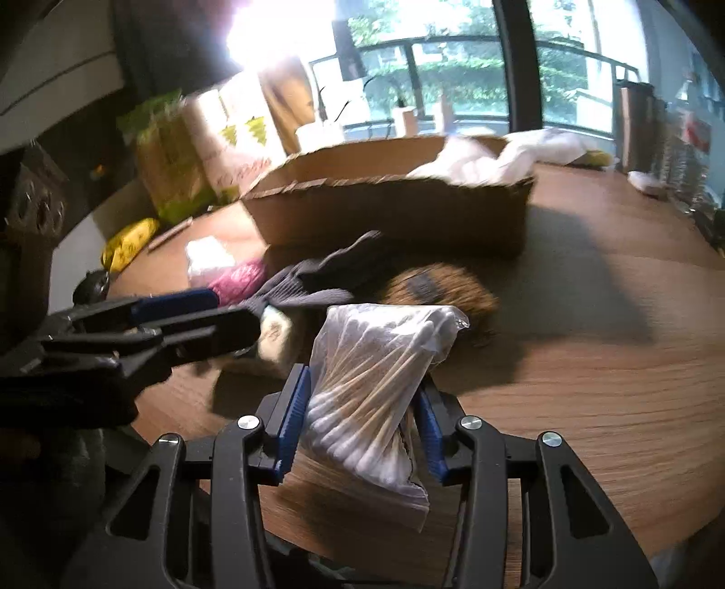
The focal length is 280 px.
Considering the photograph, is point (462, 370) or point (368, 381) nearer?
point (368, 381)

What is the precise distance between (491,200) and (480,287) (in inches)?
2.53

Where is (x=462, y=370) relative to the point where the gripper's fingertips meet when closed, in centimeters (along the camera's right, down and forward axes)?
(5.9, 0.6, 1.9)

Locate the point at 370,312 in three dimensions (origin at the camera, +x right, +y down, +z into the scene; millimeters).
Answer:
(5, 7, 120)

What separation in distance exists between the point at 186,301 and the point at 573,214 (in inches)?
14.03

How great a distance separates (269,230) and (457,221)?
0.599ft

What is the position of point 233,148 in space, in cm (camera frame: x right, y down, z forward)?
(-20.8, -24.5, 38.6)

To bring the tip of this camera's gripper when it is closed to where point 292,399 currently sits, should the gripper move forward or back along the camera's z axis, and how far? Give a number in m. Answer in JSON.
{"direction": "back", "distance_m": 0.036}

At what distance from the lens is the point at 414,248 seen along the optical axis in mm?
227

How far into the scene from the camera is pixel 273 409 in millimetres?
87

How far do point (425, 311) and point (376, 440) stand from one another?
5.2cm

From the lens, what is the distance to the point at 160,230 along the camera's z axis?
0.457 meters

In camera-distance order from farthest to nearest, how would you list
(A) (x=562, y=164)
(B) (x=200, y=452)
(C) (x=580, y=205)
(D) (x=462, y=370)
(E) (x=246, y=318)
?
1. (A) (x=562, y=164)
2. (C) (x=580, y=205)
3. (D) (x=462, y=370)
4. (E) (x=246, y=318)
5. (B) (x=200, y=452)

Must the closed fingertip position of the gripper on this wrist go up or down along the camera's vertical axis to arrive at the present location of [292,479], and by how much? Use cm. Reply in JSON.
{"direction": "down", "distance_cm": 6.1}

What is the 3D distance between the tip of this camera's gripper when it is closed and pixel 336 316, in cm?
2.9

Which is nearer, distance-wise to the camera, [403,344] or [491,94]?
[403,344]

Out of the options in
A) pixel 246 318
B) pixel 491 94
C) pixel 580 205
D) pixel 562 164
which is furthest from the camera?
pixel 491 94

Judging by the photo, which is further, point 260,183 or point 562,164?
point 562,164

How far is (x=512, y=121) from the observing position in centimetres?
44.9

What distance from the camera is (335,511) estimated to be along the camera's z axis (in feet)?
0.348

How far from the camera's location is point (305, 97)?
451 millimetres

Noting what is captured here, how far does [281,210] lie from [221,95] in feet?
1.049

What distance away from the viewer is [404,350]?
0.101m

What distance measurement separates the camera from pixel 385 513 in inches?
3.99

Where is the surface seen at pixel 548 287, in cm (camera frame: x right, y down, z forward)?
(14.0, -0.6, 17.0)

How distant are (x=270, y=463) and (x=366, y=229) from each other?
19.4 centimetres

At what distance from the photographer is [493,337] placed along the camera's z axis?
0.157 metres
